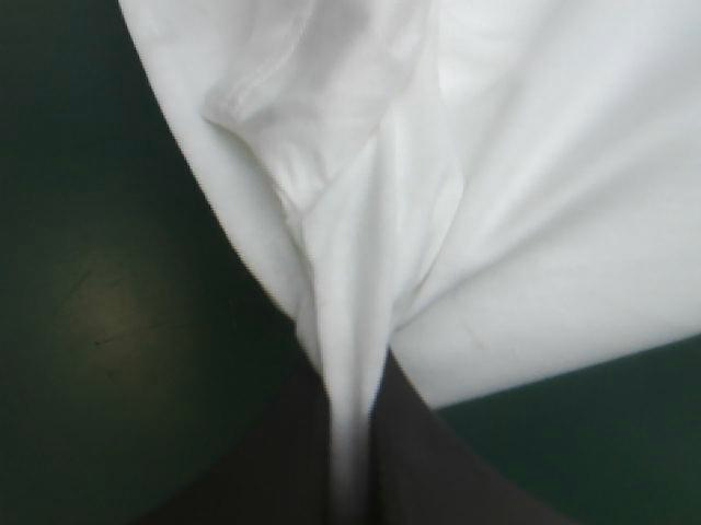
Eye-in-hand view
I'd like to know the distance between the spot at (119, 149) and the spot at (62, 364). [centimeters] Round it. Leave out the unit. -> 9
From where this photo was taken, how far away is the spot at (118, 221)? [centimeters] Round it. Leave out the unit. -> 21
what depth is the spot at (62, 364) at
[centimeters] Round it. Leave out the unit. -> 21
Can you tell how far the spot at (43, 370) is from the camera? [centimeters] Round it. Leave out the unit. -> 21
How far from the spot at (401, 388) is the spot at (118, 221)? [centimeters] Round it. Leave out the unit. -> 15
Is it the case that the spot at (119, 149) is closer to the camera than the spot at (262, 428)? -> nope
